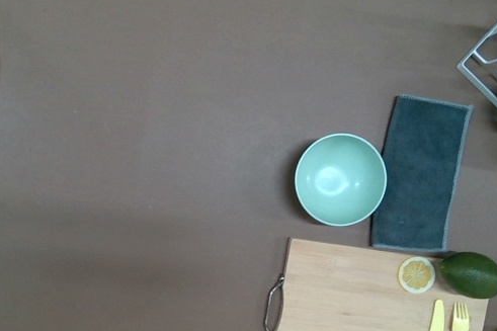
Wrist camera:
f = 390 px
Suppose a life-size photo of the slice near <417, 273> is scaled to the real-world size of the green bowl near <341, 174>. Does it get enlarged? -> yes
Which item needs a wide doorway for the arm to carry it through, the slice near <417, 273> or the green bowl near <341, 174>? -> the green bowl
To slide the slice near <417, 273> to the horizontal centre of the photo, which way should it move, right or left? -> left
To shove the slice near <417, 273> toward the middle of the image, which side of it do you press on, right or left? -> right
